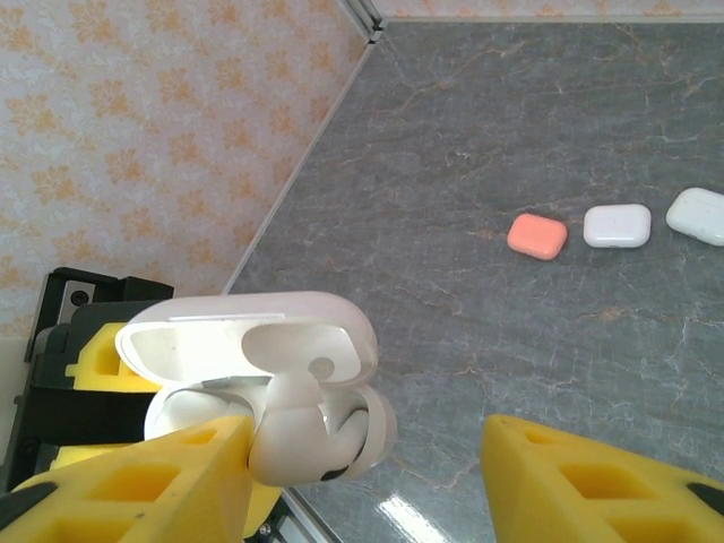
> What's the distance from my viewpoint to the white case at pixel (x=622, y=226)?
Approx. 43.4 cm.
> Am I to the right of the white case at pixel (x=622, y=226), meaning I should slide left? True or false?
False.
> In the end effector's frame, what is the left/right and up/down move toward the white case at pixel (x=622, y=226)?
Right by 25.3 cm and down by 8.1 cm.
